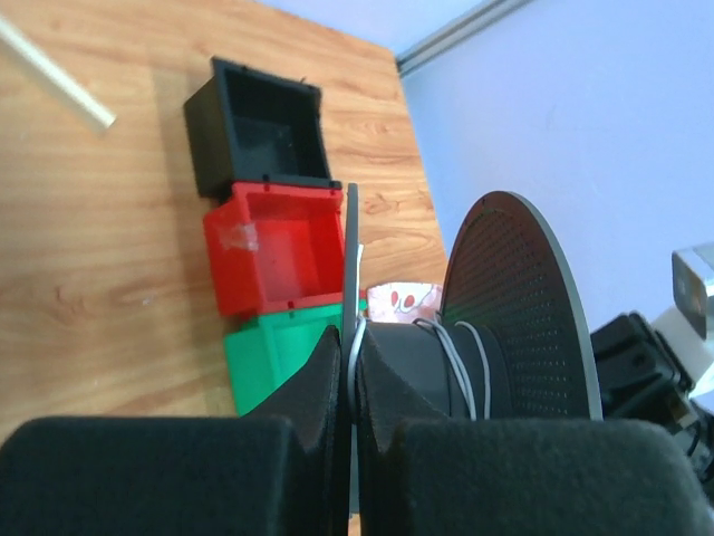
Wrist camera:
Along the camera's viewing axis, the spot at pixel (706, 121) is 62.7 cm out.
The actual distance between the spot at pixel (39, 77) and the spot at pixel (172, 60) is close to 14.4 cm.
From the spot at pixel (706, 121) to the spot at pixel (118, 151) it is 70.5 cm.
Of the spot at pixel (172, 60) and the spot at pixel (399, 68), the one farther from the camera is the spot at pixel (399, 68).
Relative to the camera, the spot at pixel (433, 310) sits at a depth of 69.7 cm.
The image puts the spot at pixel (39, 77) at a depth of 38.8 cm.
